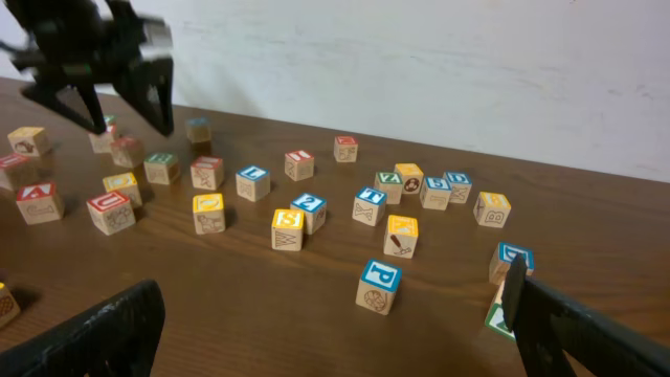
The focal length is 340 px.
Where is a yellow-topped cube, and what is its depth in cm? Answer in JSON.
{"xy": [207, 203], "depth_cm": 35.4}
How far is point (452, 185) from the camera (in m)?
0.431
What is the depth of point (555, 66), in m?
0.506
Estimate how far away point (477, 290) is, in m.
0.327
